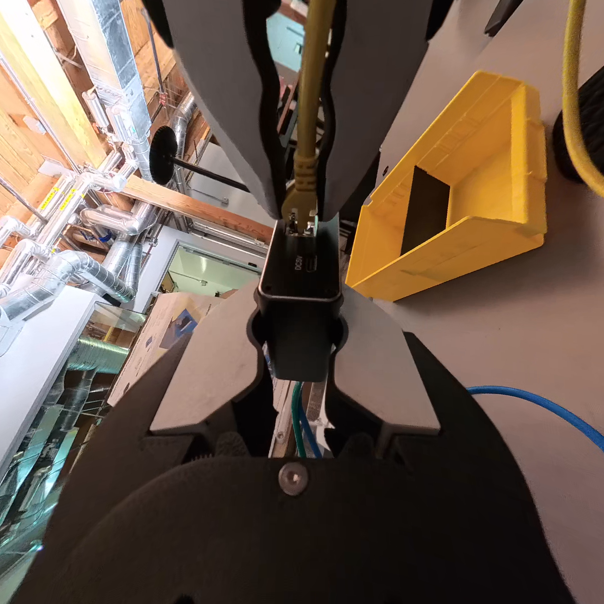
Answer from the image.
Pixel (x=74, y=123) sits 2.2m from the camera.
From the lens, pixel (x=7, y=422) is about 2.1m away.
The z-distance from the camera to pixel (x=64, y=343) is 2.3m.
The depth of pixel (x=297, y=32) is 4.8m.
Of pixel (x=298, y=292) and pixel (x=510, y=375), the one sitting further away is pixel (x=510, y=375).
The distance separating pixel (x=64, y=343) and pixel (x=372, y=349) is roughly 3.1m.
